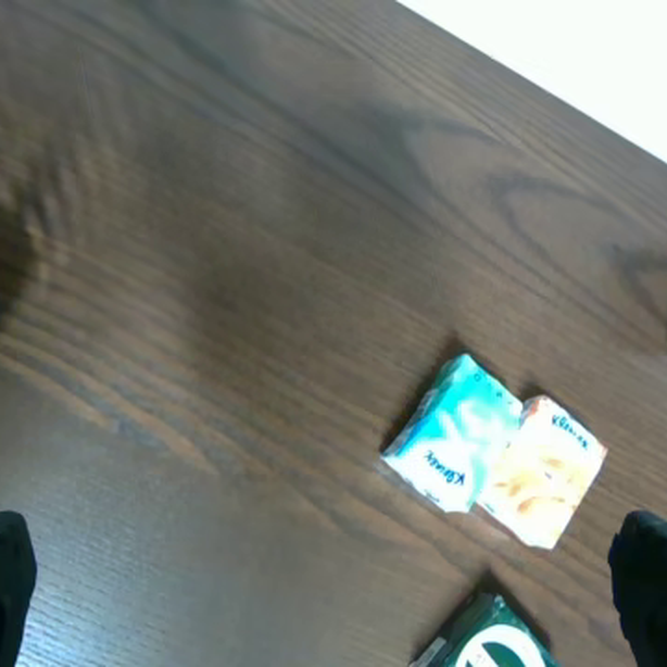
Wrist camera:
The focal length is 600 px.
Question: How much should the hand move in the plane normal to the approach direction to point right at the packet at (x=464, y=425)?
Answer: 8.1 cm to the right and 11.9 cm down

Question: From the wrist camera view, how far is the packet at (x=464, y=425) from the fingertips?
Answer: 25.2 cm

